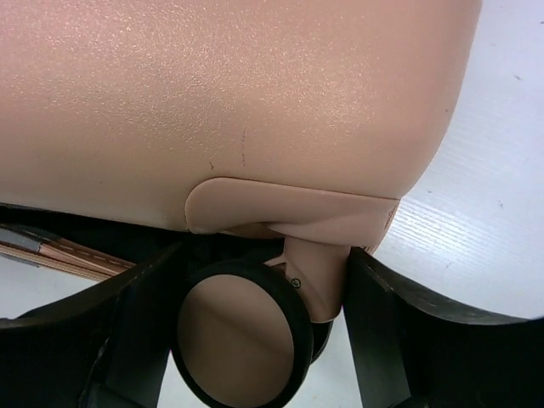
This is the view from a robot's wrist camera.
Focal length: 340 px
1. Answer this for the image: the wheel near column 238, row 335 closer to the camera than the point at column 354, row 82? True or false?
false
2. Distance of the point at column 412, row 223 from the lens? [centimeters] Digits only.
28.3
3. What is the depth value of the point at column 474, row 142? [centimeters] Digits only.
28.0
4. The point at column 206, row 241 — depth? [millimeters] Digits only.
155
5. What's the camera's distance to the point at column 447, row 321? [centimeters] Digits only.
6.4
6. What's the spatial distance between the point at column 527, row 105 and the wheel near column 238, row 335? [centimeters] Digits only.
30.5
